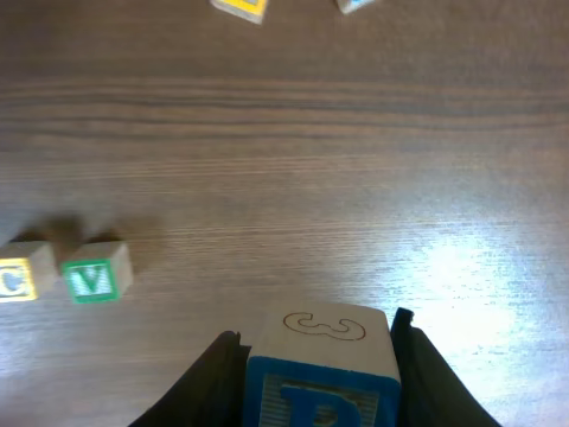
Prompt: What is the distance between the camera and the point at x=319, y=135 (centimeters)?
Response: I'd estimate 26.3 cm.

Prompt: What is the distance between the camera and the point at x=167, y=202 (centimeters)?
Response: I'd estimate 26.9 cm.

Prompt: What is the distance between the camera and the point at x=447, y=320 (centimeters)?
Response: I'd estimate 31.4 cm.

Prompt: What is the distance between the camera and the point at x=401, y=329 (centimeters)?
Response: I'd estimate 8.7 cm.

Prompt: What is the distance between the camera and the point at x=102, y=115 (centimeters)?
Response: I'd estimate 25.0 cm.

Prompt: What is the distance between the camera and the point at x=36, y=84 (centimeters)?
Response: I'd estimate 24.2 cm.

